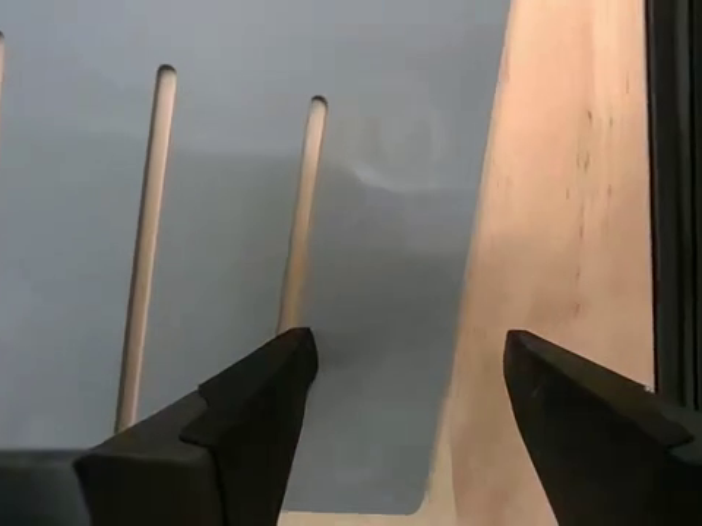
Prompt: Is the flat slotted panel @ (110, 219) nearer to the camera than the point at (661, 349), or the other way round? Tell me briefly.
Response: Pretty sure it's the flat slotted panel @ (110, 219).

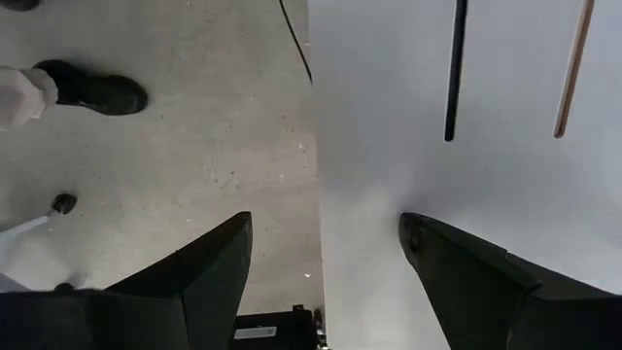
Prompt: Is the dark shoe @ (92, 91) nearer to the camera than the point at (121, 183), or the other way round? Tell me briefly.
Response: Pretty sure it's the dark shoe @ (92, 91).

